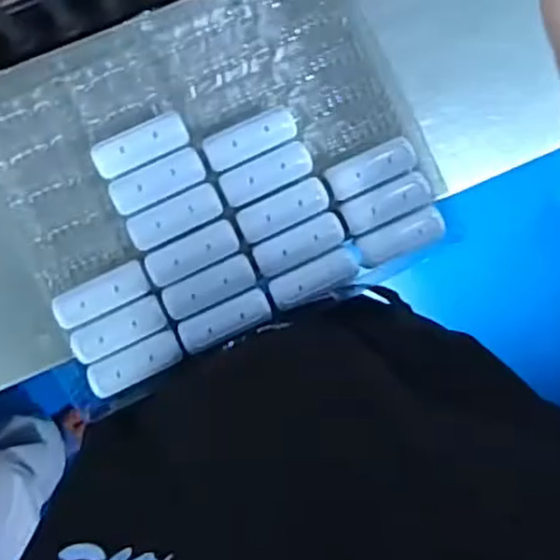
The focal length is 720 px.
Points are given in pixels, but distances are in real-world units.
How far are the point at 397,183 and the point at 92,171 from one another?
0.248 metres

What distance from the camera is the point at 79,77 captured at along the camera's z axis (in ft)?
1.908

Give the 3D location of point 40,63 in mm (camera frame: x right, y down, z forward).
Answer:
(-194, -177, 582)

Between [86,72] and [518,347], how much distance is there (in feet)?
1.512

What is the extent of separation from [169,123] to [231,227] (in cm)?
9.7

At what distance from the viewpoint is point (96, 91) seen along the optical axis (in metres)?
0.580

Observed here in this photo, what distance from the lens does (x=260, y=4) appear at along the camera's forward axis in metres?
0.595

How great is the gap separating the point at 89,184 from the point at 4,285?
0.407ft

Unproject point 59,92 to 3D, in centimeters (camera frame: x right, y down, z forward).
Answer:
(-17.7, -15.1, 57.7)

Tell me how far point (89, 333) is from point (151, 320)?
0.050 m

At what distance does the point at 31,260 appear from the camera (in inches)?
24.38

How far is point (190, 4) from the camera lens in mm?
602

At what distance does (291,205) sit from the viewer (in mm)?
587

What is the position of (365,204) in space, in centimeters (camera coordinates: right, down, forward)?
(7.1, -6.3, 59.5)

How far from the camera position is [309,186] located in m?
0.589

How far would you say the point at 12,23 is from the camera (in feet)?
1.769

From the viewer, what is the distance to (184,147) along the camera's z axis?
1.873 feet

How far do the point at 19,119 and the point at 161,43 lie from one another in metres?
0.131
